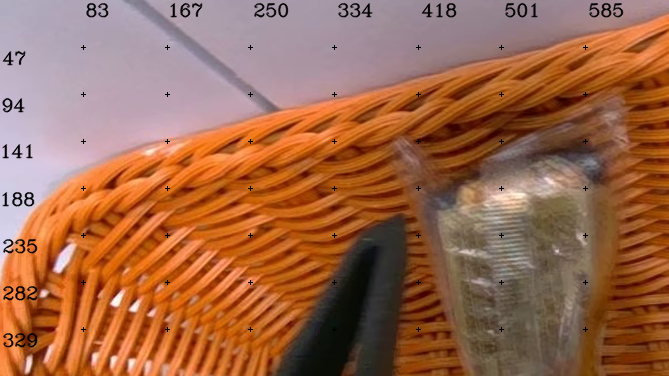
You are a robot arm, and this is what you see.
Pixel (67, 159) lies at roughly 22 cm from the camera.
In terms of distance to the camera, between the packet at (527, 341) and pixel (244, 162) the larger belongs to pixel (244, 162).
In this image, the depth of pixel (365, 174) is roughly 19 cm.
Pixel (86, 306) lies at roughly 21 cm from the camera.
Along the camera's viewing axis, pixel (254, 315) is 25 cm out.
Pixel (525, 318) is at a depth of 15 cm.
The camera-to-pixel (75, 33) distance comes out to 17 cm.
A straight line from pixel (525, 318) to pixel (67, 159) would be 14 cm long.
